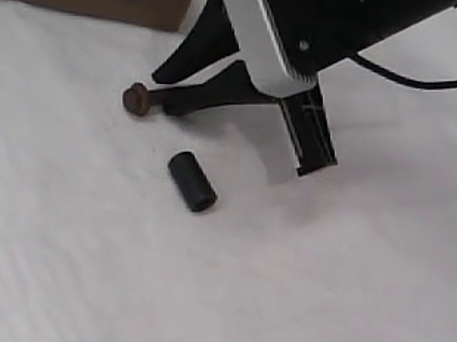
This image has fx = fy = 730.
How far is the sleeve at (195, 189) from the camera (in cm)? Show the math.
Actual size ≈ 3.7 cm
Edge pixels: (177, 155), (206, 208)
Apparent size = √((206 − 177)² + (208 − 155)²) = 60 px
Depth = focal length × actual size ÷ apparent size = 730 × 3.7 ÷ 60 = 45.0 cm
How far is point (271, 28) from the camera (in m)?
0.34
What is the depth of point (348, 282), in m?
0.46
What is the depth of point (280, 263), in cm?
44.8
